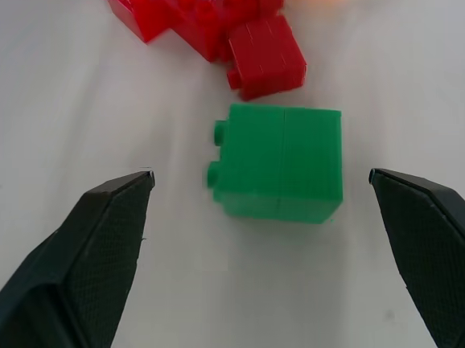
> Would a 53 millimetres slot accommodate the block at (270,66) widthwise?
yes
